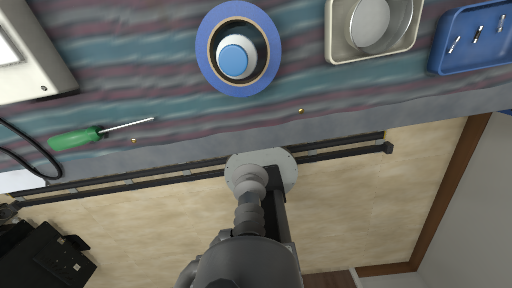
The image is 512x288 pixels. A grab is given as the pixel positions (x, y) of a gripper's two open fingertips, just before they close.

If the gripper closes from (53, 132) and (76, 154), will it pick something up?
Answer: No

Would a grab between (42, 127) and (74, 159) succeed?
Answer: No

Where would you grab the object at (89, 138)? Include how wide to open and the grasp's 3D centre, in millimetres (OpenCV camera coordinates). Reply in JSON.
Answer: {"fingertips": [[81, 114], [110, 148]], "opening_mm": 68, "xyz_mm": [-272, -20, 309]}

